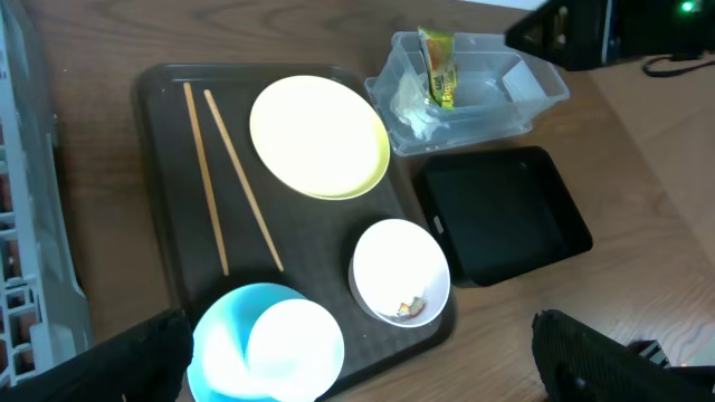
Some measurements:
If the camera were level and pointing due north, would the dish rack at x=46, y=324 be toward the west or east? West
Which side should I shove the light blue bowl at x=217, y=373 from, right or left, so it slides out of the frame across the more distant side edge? Left
